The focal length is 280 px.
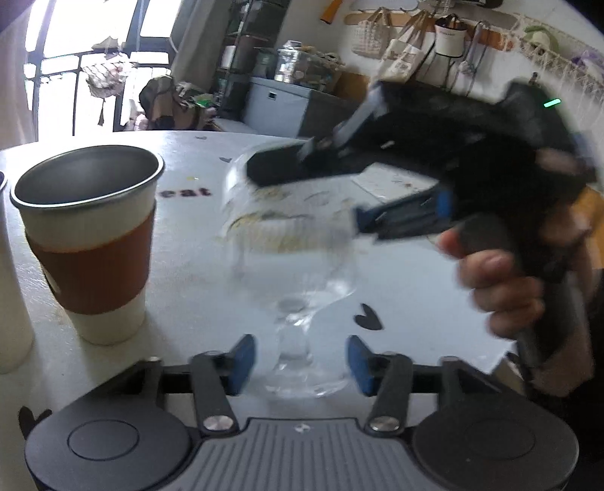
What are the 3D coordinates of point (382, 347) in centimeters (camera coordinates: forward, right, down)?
(20.9, 6.4, 5.6)

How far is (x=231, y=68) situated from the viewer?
4.827 ft

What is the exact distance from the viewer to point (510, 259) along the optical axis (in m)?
0.098

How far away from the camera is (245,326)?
189mm

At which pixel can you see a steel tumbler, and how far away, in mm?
(91, 242), 91 mm

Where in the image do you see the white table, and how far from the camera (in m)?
(408, 280), 0.296 m

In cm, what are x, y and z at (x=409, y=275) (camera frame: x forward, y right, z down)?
(30.7, 12.3, 0.0)

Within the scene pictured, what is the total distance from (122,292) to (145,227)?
0.035m

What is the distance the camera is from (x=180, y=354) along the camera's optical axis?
6.15 inches

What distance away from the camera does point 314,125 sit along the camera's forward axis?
1289 mm

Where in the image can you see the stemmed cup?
[291,261]

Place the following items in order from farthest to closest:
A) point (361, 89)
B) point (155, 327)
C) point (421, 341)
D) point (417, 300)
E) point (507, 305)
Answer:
point (361, 89), point (417, 300), point (421, 341), point (155, 327), point (507, 305)

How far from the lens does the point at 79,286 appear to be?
0.328 ft

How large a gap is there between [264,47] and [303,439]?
2.122 meters

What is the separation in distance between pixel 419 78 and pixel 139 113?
6.102 feet

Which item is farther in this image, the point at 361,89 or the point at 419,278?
the point at 361,89

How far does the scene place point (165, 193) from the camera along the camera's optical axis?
0.973ft

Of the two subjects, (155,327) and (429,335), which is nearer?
(155,327)

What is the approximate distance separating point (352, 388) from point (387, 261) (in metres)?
0.180

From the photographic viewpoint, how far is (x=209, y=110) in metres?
1.572
